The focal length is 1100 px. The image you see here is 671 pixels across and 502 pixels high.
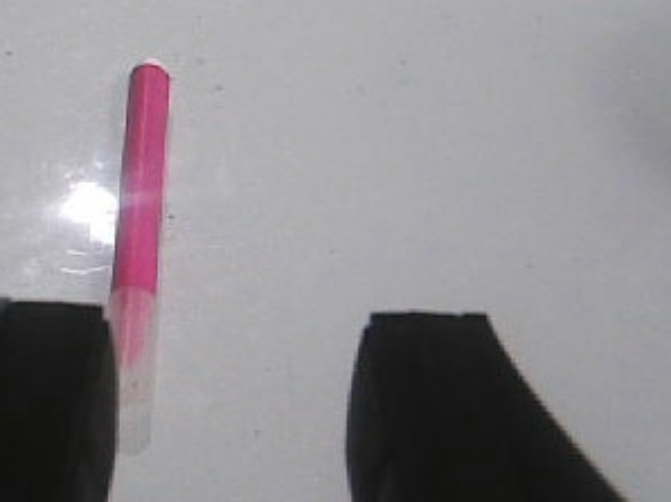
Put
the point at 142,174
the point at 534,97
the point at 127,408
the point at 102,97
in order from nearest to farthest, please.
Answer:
1. the point at 127,408
2. the point at 142,174
3. the point at 102,97
4. the point at 534,97

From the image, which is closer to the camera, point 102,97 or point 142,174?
point 142,174

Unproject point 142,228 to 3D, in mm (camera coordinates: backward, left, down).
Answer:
(-372, 65, -7)

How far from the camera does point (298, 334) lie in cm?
37.3

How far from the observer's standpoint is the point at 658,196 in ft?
1.382

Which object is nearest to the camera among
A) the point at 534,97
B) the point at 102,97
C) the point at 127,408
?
the point at 127,408

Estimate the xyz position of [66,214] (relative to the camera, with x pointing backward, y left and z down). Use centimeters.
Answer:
(-38.2, 9.4, -1.2)

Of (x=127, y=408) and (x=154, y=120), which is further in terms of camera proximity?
(x=154, y=120)

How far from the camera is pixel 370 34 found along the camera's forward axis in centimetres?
44.1

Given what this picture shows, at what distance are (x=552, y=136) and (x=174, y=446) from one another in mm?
187

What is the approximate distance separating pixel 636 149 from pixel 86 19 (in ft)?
0.717

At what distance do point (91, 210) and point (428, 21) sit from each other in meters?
0.161

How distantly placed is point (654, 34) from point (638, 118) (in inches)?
1.80

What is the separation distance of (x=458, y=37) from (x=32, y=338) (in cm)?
36.0

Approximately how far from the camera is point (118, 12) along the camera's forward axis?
0.429m

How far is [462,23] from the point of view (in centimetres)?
45.0

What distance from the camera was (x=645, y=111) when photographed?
0.440 metres

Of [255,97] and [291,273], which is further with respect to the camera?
[255,97]

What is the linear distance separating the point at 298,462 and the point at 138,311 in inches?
2.73

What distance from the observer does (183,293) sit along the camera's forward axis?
0.374 meters

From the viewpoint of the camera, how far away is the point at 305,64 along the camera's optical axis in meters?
0.429

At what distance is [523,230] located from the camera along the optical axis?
40.5 centimetres

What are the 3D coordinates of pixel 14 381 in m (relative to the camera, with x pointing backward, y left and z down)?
(-0.101, 0.029, 0.012)
